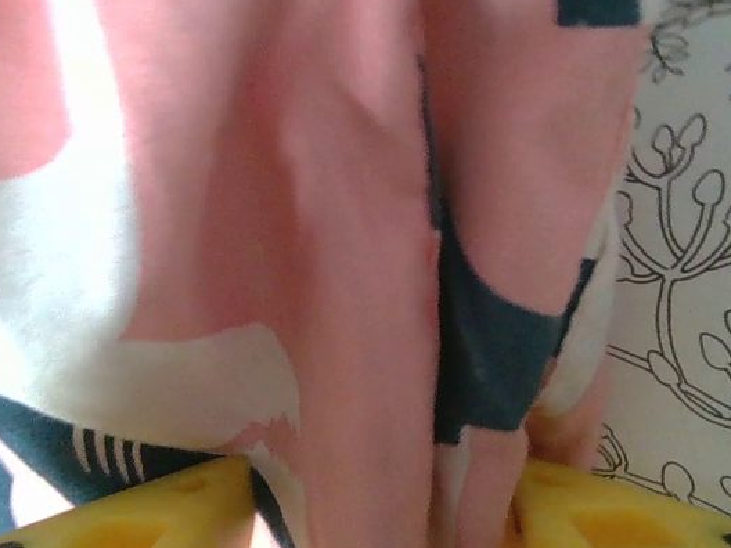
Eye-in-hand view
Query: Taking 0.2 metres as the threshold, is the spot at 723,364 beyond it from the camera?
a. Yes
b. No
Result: b. No
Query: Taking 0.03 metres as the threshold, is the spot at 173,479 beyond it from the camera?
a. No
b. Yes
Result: b. Yes
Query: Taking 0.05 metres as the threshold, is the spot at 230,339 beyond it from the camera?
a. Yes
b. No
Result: a. Yes
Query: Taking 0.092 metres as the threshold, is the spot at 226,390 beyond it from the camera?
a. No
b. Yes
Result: a. No
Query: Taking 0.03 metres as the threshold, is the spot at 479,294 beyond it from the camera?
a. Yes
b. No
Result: a. Yes
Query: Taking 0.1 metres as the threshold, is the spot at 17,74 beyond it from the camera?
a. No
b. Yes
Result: a. No
